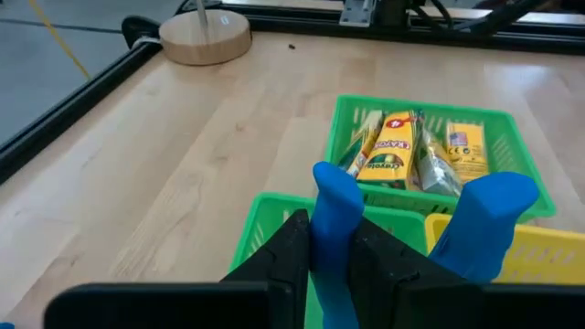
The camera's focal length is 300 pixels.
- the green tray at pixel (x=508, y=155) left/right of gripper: right
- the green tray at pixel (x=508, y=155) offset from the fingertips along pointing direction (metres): 0.131
